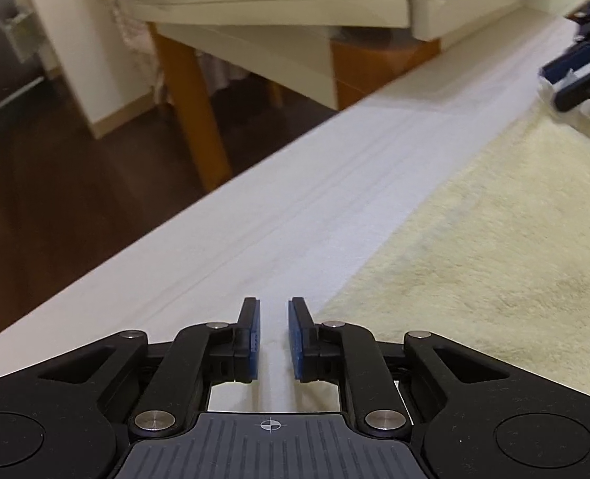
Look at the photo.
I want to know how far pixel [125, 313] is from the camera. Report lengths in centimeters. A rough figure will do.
20
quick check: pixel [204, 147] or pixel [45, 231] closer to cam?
pixel [204, 147]
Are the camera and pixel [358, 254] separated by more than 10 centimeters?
Yes
